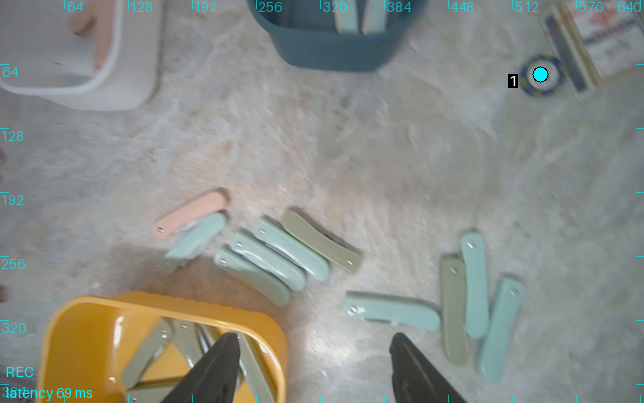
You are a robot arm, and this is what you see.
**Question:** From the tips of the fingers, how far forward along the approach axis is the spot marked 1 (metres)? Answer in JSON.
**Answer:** {"value_m": 0.206}

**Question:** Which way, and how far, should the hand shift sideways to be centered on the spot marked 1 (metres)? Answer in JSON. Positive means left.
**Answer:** {"left_m": -0.233}

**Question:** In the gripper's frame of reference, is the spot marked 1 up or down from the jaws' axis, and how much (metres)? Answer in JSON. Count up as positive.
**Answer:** {"up_m": 0.102}

